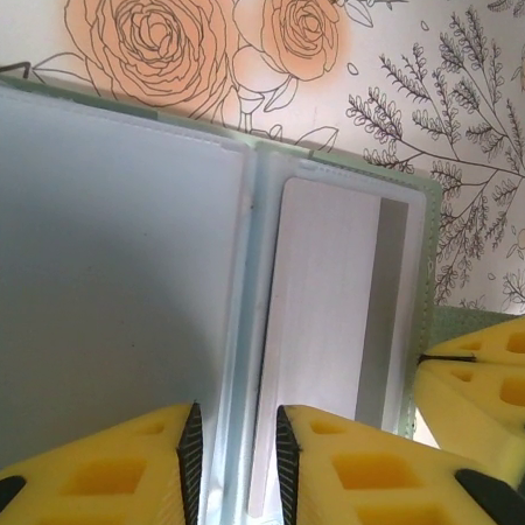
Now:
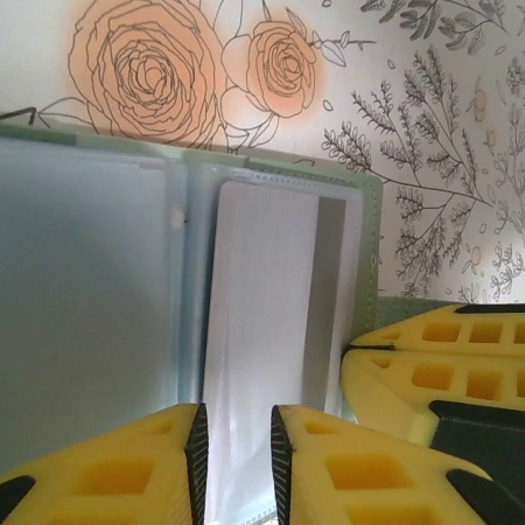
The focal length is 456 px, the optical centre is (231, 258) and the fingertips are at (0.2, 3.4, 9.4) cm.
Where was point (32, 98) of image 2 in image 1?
[25, 52]
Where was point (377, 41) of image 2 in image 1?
[408, 0]
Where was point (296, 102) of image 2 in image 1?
[317, 64]
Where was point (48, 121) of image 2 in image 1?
[43, 78]
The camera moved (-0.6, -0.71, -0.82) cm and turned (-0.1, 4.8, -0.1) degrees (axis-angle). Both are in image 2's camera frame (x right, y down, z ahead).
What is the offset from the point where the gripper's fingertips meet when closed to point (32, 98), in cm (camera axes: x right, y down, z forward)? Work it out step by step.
Match in image 1: (25, 52)
Lens distortion: small
Without the rotation = (25, 52) rotated by (0.1, -4.8, 0.1) degrees = (-23, 42)
Disparity in y = 42 - 98 = -56 px
Pixels from centre = 42 - 258 = -216 px
Depth = (focal length * move down - pixels from centre * move ahead) / disparity = (456 * (-0.71) - (-216) * (-0.82)) / (-56) = (-323.76 - 177.12) / (-56) = -500.88 / (-56) = 8.9 cm
Right of the camera = (x - centre x) * depth / focal length = (32 - 231) * 8.9 / 456 = -3.9 cm
Down from the camera = (y - centre y) * depth / focal length = (98 - 258) * 8.9 / 456 = -3.1 cm
From the fingertips = (right, down, depth) - fingertips = (-3.9, -3.1, 8.9) - (0.2, 3.4, 9.4) = (-4.1, -6.5, -0.5) cm
Between the fingers? no
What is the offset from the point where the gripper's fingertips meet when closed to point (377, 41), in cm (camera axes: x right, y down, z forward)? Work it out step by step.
Match in image 1: (408, 0)
Lens distortion: small
Without the rotation = (408, 0) rotated by (0.1, -4.8, 0.1) degrees = (366, 7)
Disparity in y = 7 - 41 = -34 px
Pixels from centre = 7 - 258 = -251 px
Depth = (focal length * move down - pixels from centre * move ahead) / disparity = (456 * (-0.71) - (-251) * (-0.82)) / (-34) = (-323.76 - 205.82) / (-34) = -529.58 / (-34) = 15.6 cm
Right of the camera = (x - centre x) * depth / focal length = (377 - 231) * 15.6 / 456 = 5.0 cm
Down from the camera = (y - centre y) * depth / focal length = (41 - 258) * 15.6 / 456 = -7.4 cm
From the fingertips = (right, down, depth) - fingertips = (5.0, -7.4, 15.6) - (0.2, 3.4, 9.4) = (4.8, -10.8, 6.2) cm
Between the fingers? no
